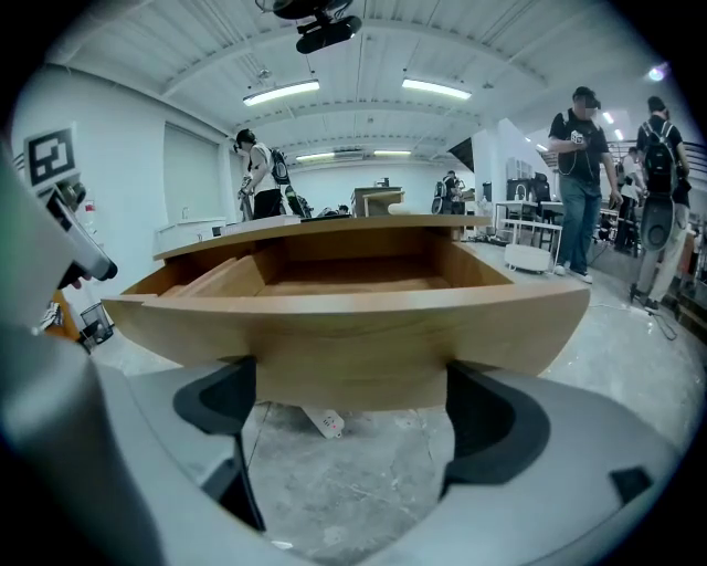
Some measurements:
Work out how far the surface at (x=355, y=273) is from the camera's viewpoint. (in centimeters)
30.8

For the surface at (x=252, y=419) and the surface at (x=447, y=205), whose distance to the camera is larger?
surface at (x=447, y=205)

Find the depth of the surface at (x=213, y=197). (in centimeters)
275.1

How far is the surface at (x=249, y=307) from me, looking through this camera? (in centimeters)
7.3

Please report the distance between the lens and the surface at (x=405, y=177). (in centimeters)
528.7

